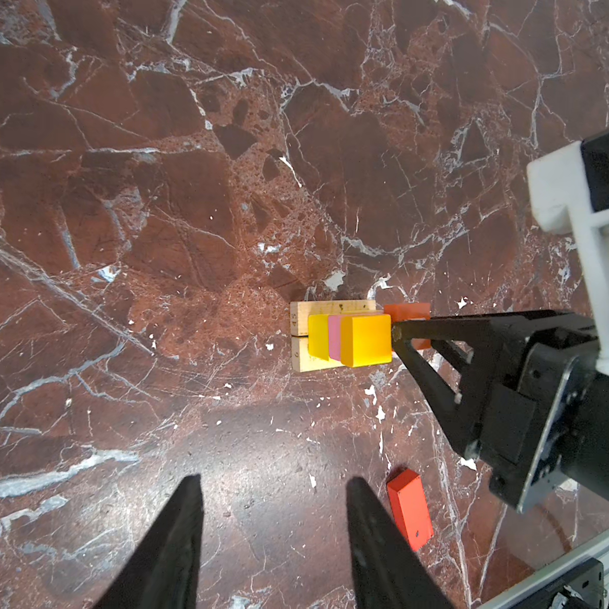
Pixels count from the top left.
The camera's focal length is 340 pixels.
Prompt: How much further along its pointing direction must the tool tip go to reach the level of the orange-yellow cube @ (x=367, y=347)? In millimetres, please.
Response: roughly 119 millimeters

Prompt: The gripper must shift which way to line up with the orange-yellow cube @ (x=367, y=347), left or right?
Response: right

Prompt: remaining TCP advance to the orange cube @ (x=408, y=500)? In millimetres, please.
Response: roughly 140 millimeters

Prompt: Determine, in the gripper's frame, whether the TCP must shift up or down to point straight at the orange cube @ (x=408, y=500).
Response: down

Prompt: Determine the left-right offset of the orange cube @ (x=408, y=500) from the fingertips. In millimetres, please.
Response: 120 millimeters right

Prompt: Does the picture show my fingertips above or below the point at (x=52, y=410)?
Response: below

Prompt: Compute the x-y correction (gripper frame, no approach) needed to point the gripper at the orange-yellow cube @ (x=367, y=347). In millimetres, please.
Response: 58 millimeters right, then 32 millimeters down

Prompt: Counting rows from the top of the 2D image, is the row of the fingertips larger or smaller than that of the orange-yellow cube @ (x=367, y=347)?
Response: larger

